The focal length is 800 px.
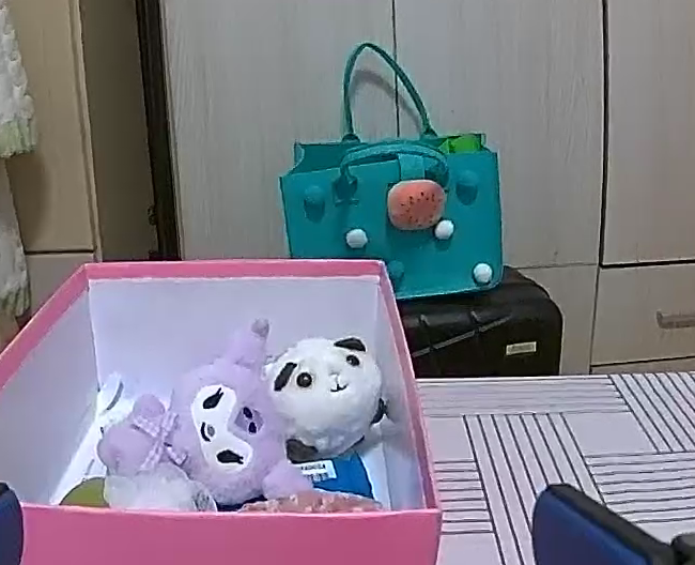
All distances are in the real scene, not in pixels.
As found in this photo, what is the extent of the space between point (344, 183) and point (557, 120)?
41.6 centimetres

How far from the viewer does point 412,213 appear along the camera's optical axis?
1040mm

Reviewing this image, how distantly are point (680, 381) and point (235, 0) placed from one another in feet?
2.82

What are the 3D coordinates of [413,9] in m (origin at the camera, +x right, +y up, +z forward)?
(0.105, 0.416, 1.170)

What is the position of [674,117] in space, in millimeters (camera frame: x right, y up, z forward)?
(556, 279, 1256)

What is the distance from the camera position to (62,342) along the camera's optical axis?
46.3cm

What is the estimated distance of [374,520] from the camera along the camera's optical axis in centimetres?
25.2

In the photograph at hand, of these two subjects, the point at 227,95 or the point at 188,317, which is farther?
the point at 227,95

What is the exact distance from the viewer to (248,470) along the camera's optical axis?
40.4 centimetres

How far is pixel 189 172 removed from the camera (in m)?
1.21

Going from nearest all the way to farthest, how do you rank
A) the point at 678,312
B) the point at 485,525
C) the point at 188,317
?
the point at 485,525 → the point at 188,317 → the point at 678,312

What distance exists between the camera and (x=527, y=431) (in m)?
0.53

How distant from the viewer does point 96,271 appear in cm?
51.7

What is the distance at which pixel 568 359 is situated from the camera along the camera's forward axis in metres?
1.38

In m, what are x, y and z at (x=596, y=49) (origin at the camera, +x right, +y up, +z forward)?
(0.405, 0.373, 1.211)

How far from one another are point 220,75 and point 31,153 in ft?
1.26

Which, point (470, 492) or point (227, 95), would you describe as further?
point (227, 95)

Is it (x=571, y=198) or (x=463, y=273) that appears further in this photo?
(x=571, y=198)

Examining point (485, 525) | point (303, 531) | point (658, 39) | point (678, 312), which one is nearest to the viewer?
point (303, 531)

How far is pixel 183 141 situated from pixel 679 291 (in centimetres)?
89.5

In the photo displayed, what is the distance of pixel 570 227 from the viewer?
130.2cm

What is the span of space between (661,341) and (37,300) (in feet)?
3.75

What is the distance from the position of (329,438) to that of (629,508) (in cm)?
18.2
